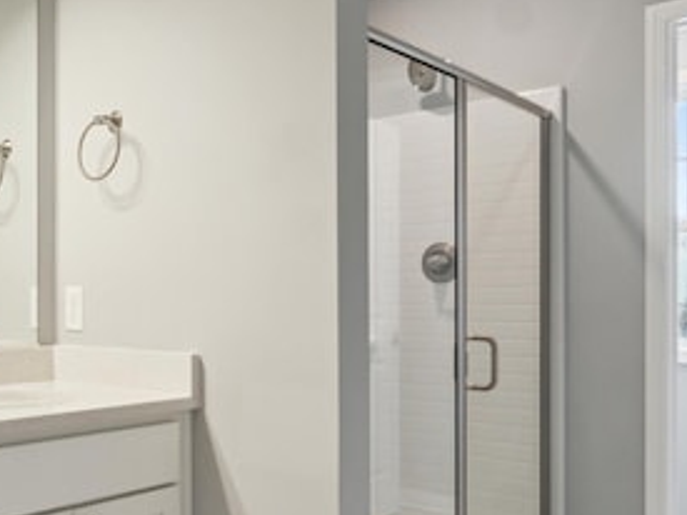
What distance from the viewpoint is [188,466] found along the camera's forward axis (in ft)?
6.24

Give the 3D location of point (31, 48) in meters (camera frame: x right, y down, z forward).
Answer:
(-0.90, -0.61, 2.21)

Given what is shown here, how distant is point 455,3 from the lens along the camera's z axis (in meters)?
3.44

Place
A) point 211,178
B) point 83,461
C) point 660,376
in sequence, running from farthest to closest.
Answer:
point 660,376
point 211,178
point 83,461

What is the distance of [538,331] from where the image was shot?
3.14m

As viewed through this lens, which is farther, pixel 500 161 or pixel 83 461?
pixel 500 161

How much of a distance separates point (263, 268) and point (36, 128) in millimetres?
890

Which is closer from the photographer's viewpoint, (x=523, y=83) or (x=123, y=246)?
(x=123, y=246)

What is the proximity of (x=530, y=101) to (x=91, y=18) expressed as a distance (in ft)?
5.47

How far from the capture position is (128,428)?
5.69 feet

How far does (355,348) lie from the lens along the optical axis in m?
1.75

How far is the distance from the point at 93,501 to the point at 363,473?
592 millimetres

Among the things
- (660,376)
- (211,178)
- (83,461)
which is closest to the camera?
(83,461)

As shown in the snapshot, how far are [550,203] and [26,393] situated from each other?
205 cm

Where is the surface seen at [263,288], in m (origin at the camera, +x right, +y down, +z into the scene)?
(-0.19, 0.07, 1.81)

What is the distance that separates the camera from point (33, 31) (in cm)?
222

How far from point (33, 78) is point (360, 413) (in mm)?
1331

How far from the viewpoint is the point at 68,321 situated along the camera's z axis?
217 cm

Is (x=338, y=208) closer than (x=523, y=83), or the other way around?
(x=338, y=208)

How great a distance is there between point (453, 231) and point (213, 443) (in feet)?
3.76

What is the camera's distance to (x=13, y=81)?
7.13 feet

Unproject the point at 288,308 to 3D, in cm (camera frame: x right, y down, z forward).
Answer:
(-13, 11, 177)

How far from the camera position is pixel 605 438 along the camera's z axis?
3055 mm
